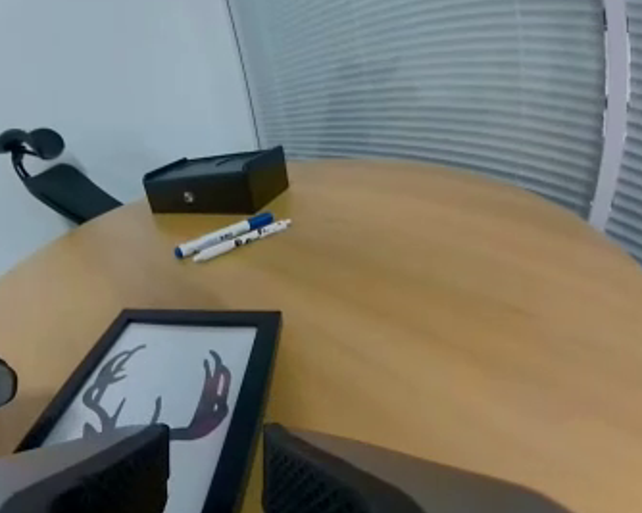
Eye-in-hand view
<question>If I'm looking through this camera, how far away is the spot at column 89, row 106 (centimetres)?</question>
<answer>85.8 cm.</answer>
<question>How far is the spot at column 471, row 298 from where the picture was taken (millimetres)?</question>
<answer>261 mm.</answer>
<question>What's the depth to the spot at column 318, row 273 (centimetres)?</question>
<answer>30.1 cm.</answer>
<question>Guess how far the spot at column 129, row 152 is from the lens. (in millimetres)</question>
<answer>1030 mm.</answer>
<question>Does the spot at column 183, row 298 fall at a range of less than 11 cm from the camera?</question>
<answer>Nope.</answer>
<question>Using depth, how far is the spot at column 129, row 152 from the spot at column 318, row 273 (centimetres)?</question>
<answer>117.6 cm.</answer>
